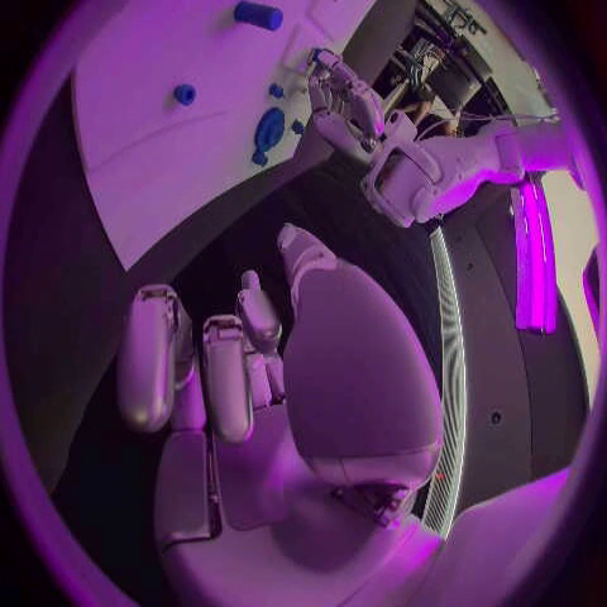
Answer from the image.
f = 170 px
Looking through the camera, the point at (190, 210) is about 19.9cm away.
Of the pair the point at (166, 151) and the point at (220, 139), the one farther out is the point at (220, 139).
Ranking the point at (173, 210) and the point at (280, 157) by depth, the farther comes out as the point at (280, 157).
The camera is separated from the point at (287, 165) by 40.4cm.
